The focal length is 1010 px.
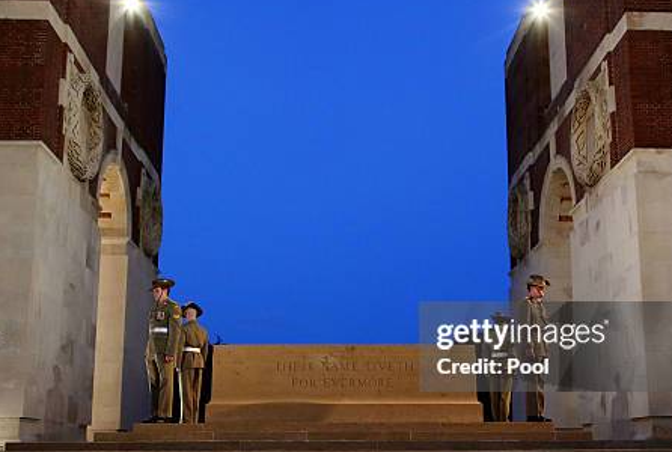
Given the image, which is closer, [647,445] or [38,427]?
[647,445]

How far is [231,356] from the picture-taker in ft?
52.2

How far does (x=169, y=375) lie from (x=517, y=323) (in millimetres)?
5518

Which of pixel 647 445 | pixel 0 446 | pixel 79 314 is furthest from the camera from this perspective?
pixel 79 314

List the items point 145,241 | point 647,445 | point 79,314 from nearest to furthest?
point 647,445 < point 79,314 < point 145,241

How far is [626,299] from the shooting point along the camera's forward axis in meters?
16.9

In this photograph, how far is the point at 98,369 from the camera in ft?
75.2

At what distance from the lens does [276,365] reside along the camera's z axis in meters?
15.9

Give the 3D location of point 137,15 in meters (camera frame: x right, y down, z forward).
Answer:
(-4.82, -5.12, 24.72)

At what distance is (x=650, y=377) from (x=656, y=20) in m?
6.03

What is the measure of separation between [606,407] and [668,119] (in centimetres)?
514

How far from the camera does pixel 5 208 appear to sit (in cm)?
1600

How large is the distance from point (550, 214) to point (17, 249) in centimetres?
1253

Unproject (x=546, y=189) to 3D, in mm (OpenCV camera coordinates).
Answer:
(4812, -844, 23174)

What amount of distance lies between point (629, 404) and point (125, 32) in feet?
45.7

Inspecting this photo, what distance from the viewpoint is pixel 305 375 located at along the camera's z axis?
15876mm

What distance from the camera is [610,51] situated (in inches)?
707

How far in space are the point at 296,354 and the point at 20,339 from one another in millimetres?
4273

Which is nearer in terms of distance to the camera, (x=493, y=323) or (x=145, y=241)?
(x=493, y=323)

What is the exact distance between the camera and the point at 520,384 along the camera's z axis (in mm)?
18297

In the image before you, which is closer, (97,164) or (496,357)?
(496,357)

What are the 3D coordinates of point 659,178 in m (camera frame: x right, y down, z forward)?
(5.29, -0.78, 16.56)

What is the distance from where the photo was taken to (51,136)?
55.6 feet
